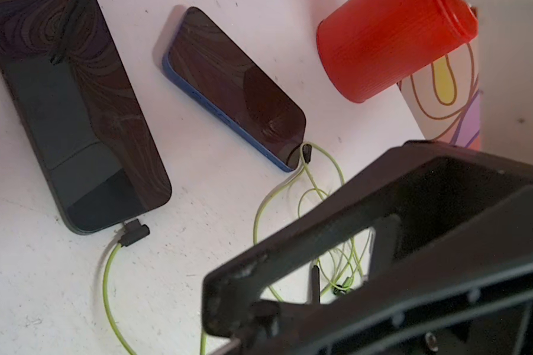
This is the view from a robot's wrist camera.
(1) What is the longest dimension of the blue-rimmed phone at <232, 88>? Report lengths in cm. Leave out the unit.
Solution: 14.4
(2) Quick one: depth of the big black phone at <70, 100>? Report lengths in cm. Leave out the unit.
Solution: 23.9
